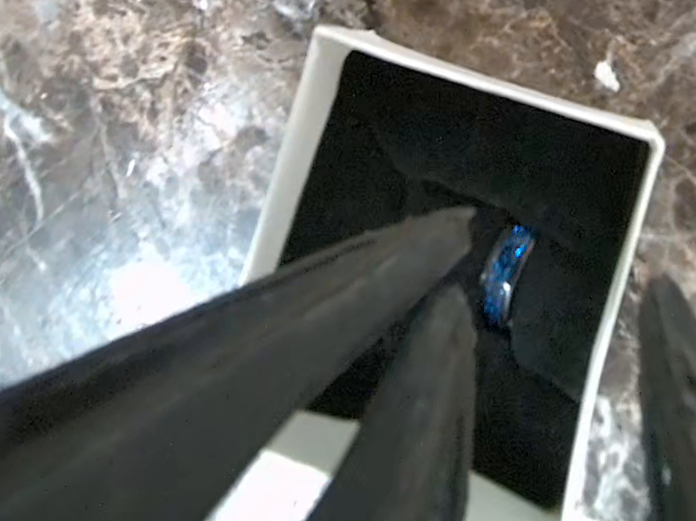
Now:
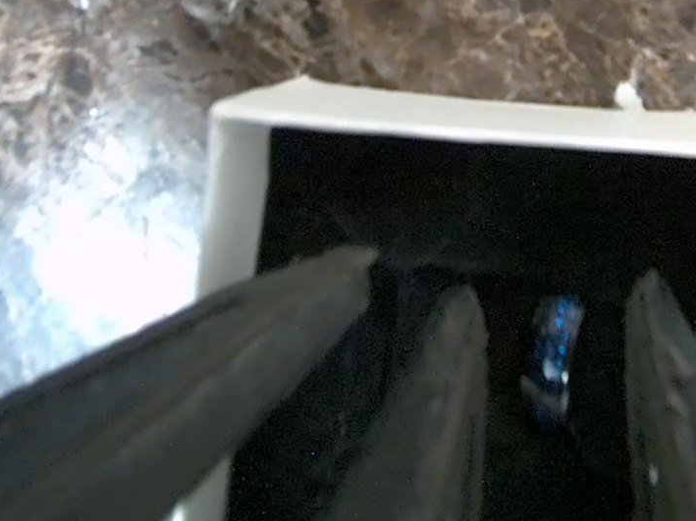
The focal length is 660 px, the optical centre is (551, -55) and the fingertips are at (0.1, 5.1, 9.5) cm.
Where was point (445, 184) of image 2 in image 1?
[456, 125]
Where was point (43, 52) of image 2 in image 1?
[172, 41]
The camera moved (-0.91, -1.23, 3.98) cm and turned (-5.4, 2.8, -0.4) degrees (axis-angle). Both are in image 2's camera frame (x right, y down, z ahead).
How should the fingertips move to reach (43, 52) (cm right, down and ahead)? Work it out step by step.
Same point in image 1: (172, 41)
Lens distortion: small
Without the rotation = (172, 41) rotated by (5.4, -2.8, 0.4) degrees = (131, -23)
Parallax in x = 131 - 43 = 88 px
Pixels from centre = 131 - 551 = -420 px
Depth = (focal length * move right - pixels from centre * move ahead) / parallax = (660 * (-0.91) - (-420) * 3.98) / 88 = (-600.6 - (-1671.6)) / 88 = 1071 / 88 = 12.2 cm
Right of the camera = (x - centre x) * depth / focal length = (43 - 551) * 12.2 / 660 = -9.4 cm
Down from the camera = (y - centre y) * depth / focal length = (52 - (-55)) * 12.2 / 660 = 2.0 cm
From the fingertips = (right, down, depth) - fingertips = (-9.4, 2.0, 12.2) - (0.1, 5.1, 9.5) = (-9.5, -3.1, 2.7) cm
Between the fingers? no
